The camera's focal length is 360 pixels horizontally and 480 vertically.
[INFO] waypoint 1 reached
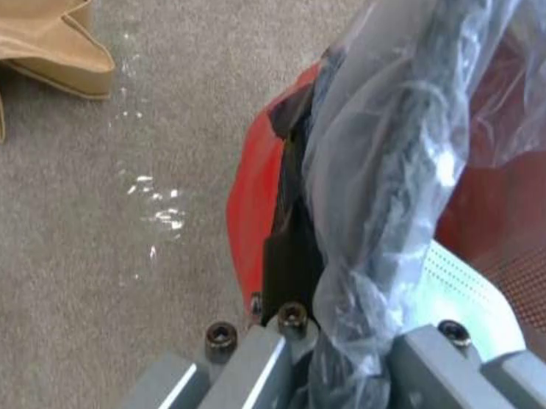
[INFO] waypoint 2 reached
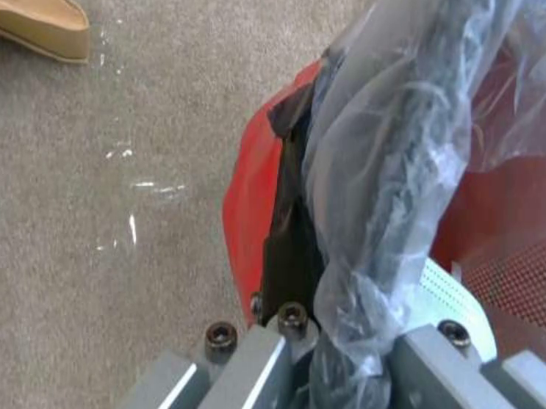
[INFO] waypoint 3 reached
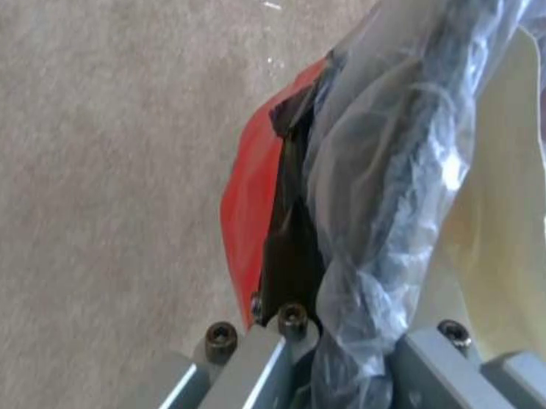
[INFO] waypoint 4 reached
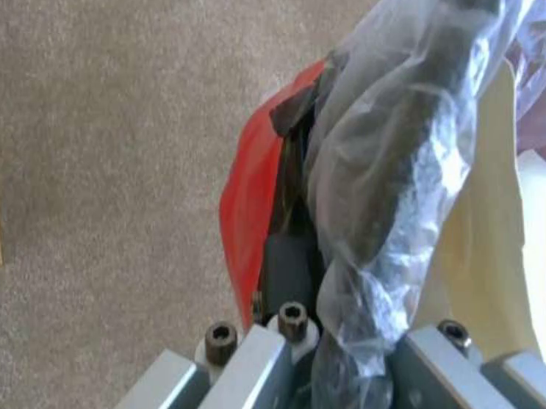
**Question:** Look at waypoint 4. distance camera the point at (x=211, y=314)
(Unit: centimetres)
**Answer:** 41.6 cm

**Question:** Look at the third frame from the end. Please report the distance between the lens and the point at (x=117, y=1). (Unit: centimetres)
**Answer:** 40.2 cm

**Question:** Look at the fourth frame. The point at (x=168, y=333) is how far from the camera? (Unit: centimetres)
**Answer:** 38.4 cm

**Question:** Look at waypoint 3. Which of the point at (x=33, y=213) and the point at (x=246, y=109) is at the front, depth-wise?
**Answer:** The point at (x=33, y=213)

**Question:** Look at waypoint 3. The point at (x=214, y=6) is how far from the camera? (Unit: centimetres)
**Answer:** 50.6 cm

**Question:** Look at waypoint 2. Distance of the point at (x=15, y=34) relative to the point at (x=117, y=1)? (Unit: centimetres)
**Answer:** 11.0 cm

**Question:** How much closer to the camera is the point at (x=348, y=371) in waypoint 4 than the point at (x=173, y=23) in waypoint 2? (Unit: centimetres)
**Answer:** 33.5 cm

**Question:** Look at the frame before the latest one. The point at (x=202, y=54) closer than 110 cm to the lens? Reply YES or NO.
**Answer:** YES

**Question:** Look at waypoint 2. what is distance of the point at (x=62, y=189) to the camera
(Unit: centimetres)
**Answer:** 34.6 cm

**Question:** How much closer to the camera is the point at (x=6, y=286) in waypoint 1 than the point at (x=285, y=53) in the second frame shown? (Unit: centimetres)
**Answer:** 15.1 cm

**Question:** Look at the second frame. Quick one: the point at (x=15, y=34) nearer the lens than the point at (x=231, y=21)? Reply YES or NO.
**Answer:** YES

